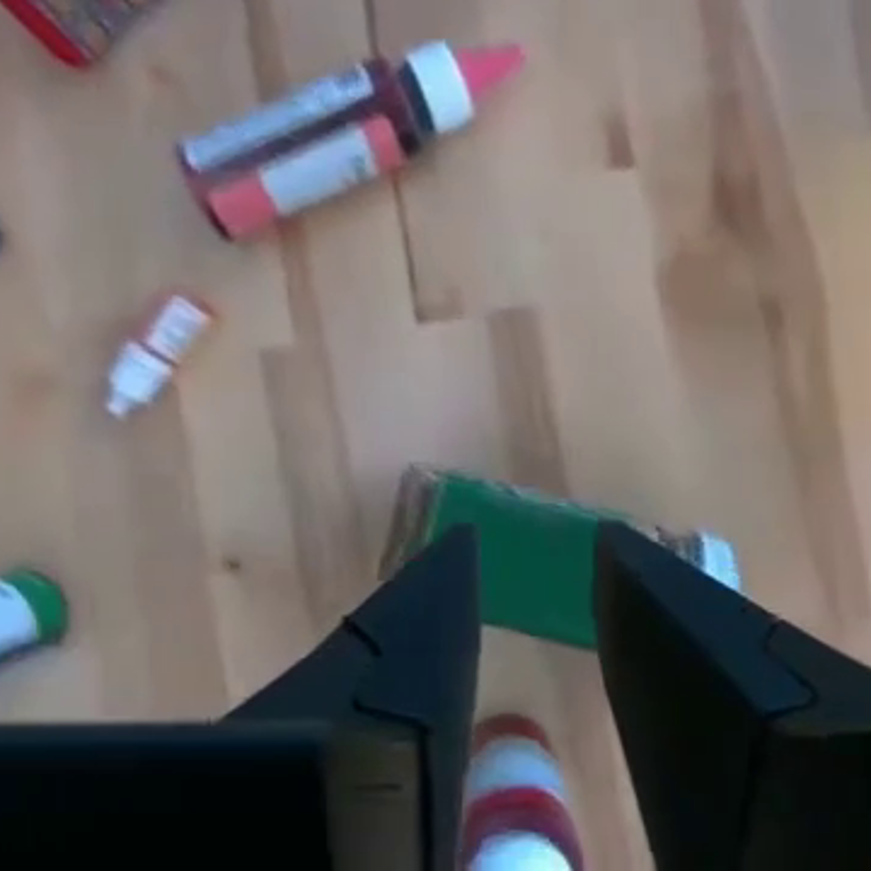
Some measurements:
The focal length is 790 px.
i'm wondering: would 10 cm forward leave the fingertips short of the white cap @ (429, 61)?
yes
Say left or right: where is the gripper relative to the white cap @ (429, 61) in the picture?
right
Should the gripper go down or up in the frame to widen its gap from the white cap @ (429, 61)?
down
